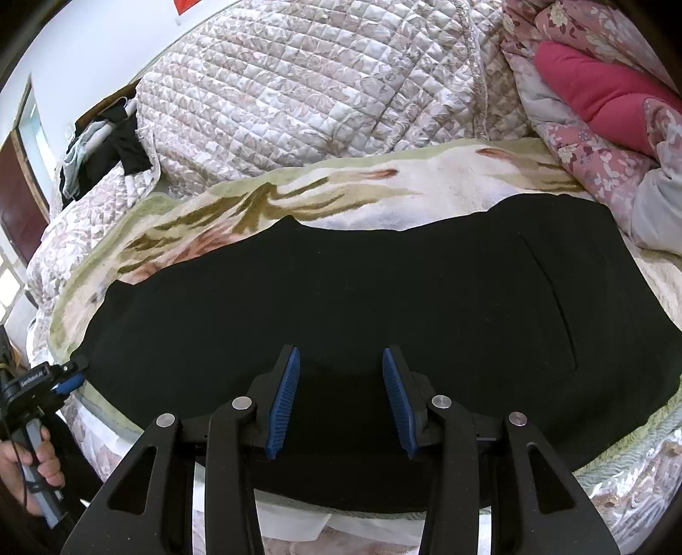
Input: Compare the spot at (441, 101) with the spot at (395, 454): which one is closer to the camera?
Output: The spot at (395, 454) is closer.
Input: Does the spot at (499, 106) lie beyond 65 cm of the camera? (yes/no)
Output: no
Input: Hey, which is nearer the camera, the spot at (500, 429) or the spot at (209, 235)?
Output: The spot at (500, 429), it seems.
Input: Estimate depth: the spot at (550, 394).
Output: Looks like 8.2 cm.
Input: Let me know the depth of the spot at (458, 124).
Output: Close to 38.1 cm.
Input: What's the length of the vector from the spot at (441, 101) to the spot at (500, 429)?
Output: It comes to 49.5 cm.
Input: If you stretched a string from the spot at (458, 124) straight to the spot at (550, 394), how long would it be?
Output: Straight line: 47.4 cm.
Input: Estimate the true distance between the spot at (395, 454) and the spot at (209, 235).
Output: Around 35.4 cm, point to point.
